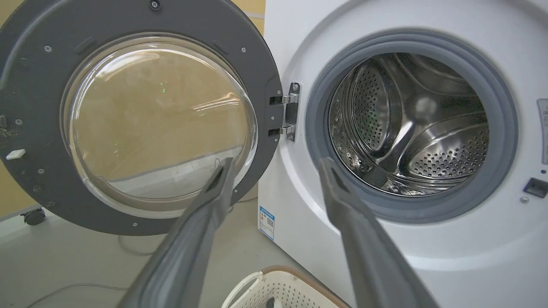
Guess how far point (414, 249) is from the lens. Measure in inches. -> roughly 15.3 inches
Tell me the distance from the viewpoint to point (154, 129). Measure in inches. -> roughly 13.5 inches
Depth estimate for point (376, 227), please. Measure in inches. -> roughly 2.8 inches
